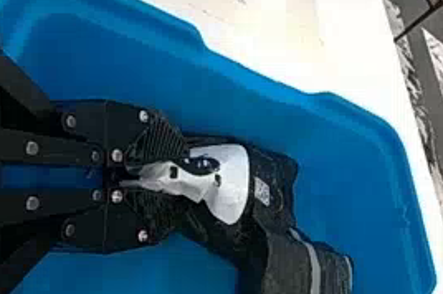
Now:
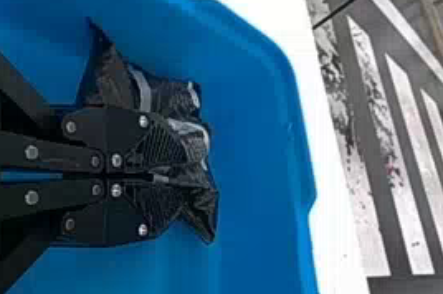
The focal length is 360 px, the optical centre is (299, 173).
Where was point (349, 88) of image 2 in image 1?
[427, 104]
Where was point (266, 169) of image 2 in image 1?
[383, 252]
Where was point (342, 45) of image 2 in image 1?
[419, 59]
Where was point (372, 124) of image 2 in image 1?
out of view
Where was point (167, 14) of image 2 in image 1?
[292, 118]
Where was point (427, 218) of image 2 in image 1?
out of view
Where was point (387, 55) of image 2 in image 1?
out of view
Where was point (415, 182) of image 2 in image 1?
out of view
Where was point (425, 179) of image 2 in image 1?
out of view
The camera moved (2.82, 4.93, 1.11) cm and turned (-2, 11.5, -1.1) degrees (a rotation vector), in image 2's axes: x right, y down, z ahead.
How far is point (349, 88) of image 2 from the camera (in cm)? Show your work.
Same point in image 1: (427, 104)
Lens distortion: small
With the camera's turn undone = (427, 104) rotated by (2, -11.5, 1.1) degrees = (352, 96)
Disparity in y = 96 - 88 = 8 px, too small to triangulate
Depth ≈ 260.3 cm
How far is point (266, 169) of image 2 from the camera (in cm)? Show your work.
Same point in image 1: (383, 252)
Lens distortion: small
With the camera's turn undone = (383, 252) rotated by (2, -11.5, 1.1) degrees = (308, 238)
Disparity in y = 238 - 169 = 69 px
Pixels from centre = 238 - 173 = 65 px
Depth = (focal length · move down - pixels from centre · move ahead) / disparity = (360 · 4.93 - 65 · 1.11) / 69 = (1774.8 - 72.15) / 69 = 1702.65 / 69 = 24.7 cm
